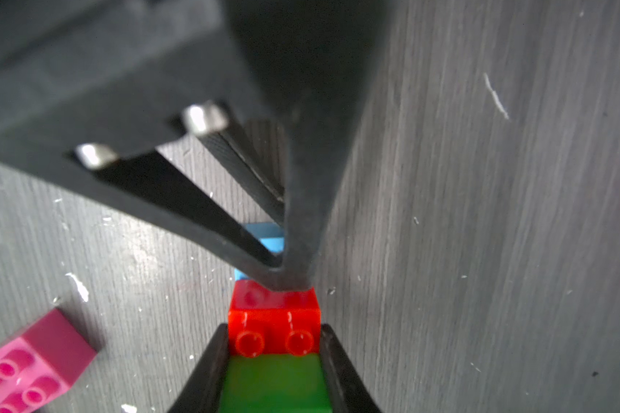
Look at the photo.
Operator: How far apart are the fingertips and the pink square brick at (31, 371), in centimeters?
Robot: roughly 11.5 cm
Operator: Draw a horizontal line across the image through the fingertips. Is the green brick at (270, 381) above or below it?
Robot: Below.
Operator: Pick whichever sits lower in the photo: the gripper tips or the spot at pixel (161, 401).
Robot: The spot at pixel (161, 401).
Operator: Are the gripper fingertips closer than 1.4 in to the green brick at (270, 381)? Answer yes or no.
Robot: Yes.
